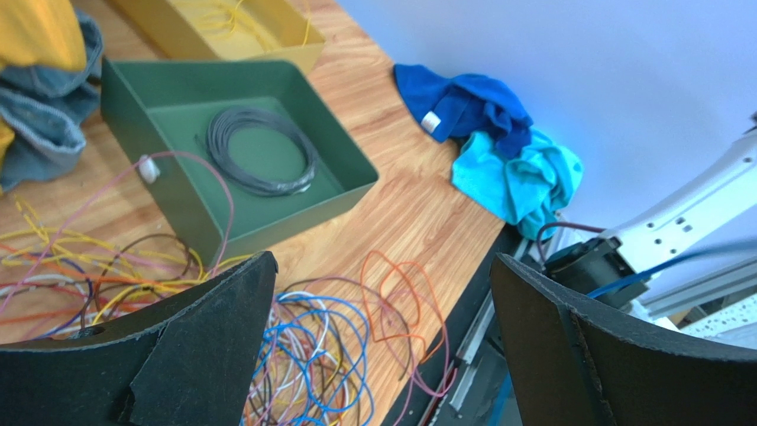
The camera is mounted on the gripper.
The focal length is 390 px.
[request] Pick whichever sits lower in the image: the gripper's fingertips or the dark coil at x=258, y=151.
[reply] The gripper's fingertips
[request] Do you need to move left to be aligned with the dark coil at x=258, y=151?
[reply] Yep
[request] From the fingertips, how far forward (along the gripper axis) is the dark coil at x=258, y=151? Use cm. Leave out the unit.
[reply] 24.2
